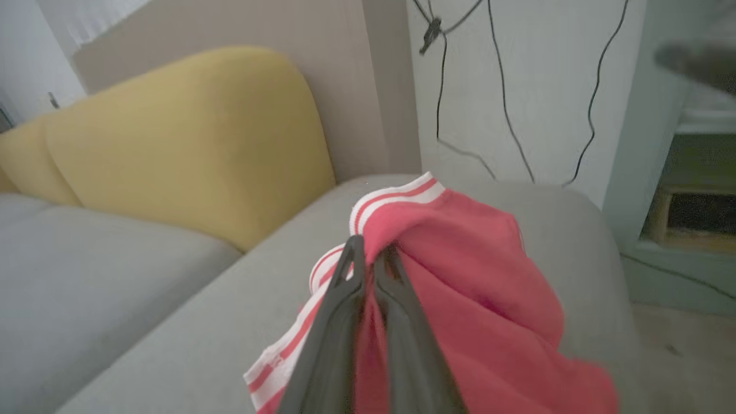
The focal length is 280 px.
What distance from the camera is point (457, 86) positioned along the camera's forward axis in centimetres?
74.0

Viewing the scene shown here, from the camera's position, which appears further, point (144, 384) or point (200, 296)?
point (200, 296)

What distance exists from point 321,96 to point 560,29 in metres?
0.550

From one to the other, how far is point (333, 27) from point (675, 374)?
0.998 m

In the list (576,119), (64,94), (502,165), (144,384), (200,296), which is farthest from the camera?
(64,94)

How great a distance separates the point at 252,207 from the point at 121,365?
361mm

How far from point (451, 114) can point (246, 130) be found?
54.2 centimetres

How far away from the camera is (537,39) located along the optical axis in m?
0.585

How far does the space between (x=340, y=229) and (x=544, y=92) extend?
57.4 cm

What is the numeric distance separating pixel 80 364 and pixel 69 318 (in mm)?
86

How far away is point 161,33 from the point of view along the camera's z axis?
34.18 inches

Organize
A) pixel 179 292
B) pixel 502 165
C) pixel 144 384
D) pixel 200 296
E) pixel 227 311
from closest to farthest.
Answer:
1. pixel 144 384
2. pixel 227 311
3. pixel 200 296
4. pixel 179 292
5. pixel 502 165

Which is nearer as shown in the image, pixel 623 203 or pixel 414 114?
pixel 623 203

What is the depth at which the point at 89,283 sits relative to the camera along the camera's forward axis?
0.476 meters

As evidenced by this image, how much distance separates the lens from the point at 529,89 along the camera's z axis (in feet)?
2.108

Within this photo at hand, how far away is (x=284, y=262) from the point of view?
1.287ft

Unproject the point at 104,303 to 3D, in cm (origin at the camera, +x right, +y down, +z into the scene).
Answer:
(-42.9, 13.7, 43.9)

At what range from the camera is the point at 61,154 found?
0.956 meters

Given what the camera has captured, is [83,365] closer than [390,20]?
Yes

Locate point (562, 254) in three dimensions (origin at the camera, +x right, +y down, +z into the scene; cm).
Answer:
(23.5, 4.2, 33.3)

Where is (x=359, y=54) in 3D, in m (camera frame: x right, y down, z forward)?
(-0.019, -0.373, 0.629)

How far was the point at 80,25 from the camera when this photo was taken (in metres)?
1.192

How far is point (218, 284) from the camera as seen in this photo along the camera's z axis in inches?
15.35
